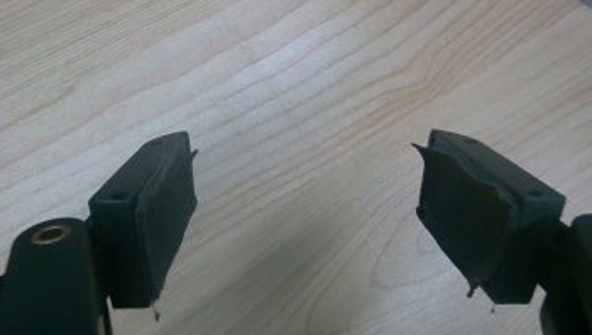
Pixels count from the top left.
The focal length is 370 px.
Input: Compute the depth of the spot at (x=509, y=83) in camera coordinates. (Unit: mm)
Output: Looks like 163 millimeters.
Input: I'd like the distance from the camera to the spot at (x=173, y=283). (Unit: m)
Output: Approximately 0.129 meters.
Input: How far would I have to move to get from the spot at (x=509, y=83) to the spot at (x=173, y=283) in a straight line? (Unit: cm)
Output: ~16.2 centimeters
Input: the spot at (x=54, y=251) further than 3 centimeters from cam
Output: Yes.
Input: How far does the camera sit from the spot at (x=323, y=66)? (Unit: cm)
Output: 15.8 centimeters.
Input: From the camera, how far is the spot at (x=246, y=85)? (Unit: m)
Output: Roughly 0.153 meters from the viewpoint.
